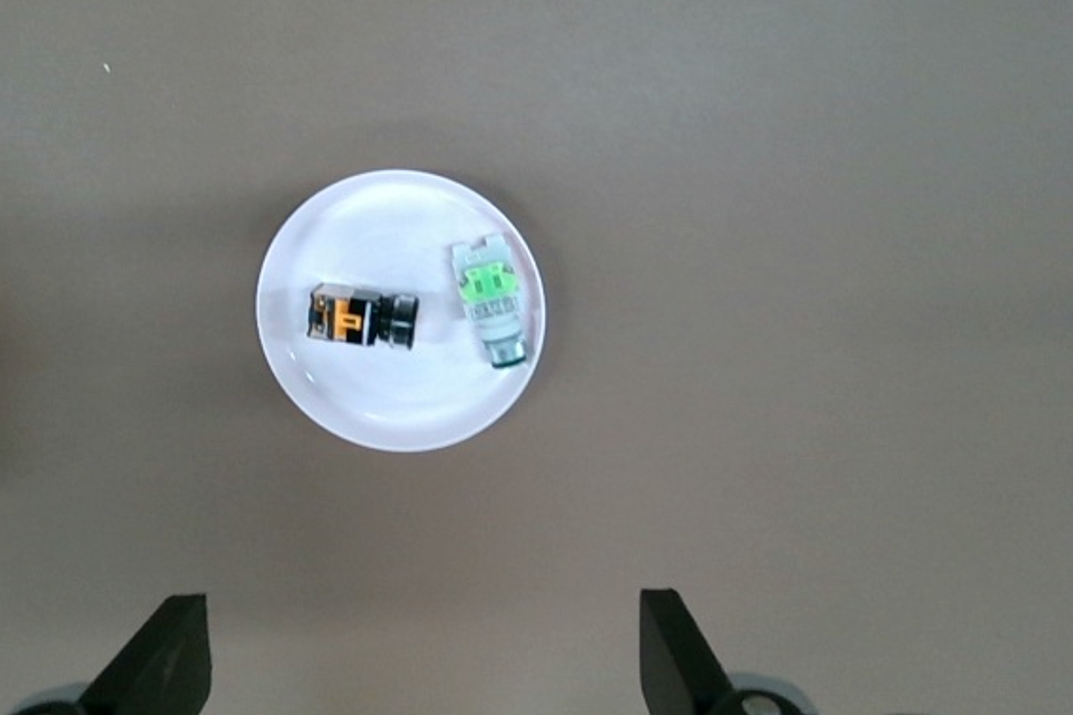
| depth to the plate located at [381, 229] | 47 centimeters. |
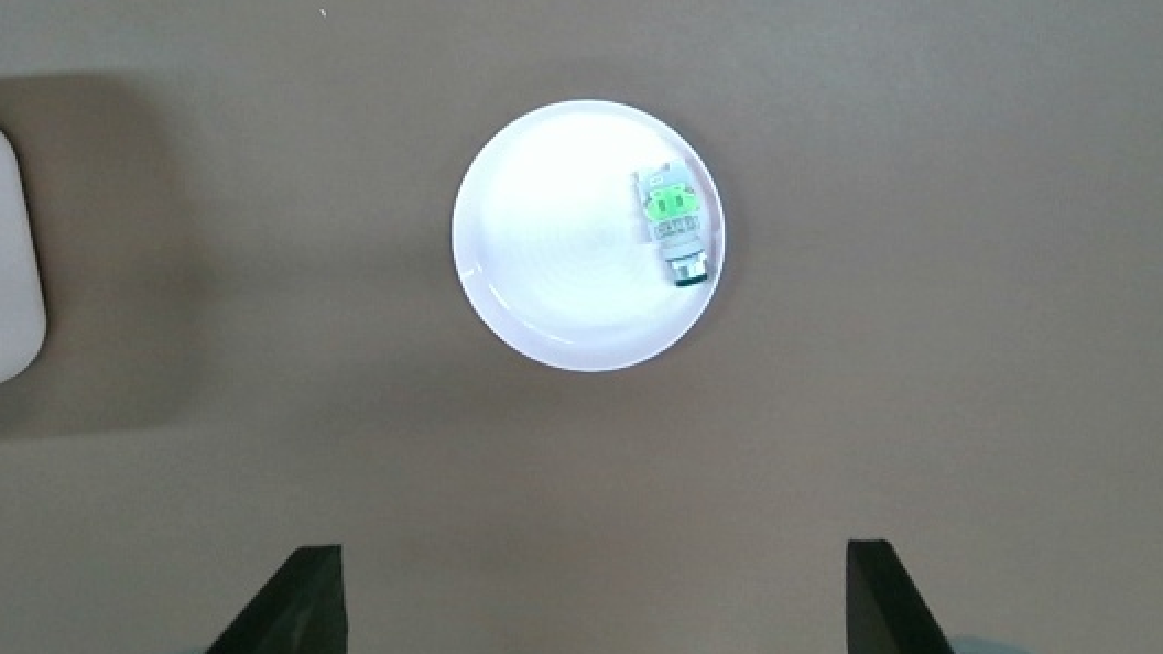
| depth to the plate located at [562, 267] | 59 centimeters. |
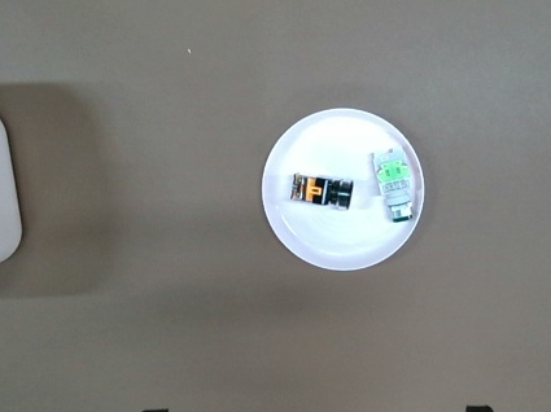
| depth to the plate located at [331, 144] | 58 centimeters. |
